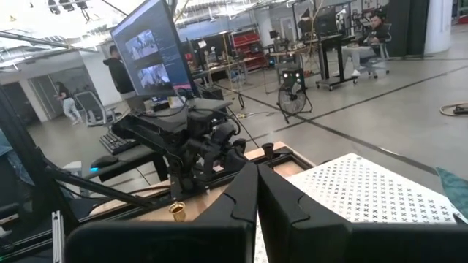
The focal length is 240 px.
jaw alignment to the gold holder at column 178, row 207: 12.3 cm left / 24.6 cm down
the gold holder offset from the jaw tips along pointing direction: 29.2 cm
